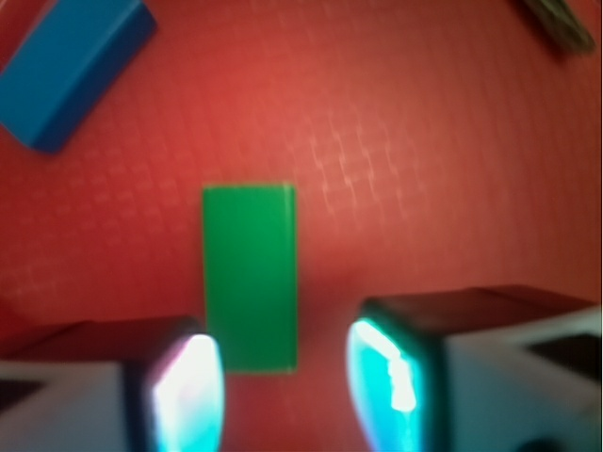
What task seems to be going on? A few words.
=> picking up a block
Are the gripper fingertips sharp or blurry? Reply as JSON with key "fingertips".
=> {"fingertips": "blurry"}
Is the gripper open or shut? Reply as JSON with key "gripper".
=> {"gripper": "open"}
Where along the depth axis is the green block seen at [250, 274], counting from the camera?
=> 10.5 centimeters
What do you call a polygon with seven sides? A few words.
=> a heptagon
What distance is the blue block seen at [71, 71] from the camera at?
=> 9.8 centimeters
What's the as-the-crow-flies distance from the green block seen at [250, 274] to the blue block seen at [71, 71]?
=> 9.2 centimeters
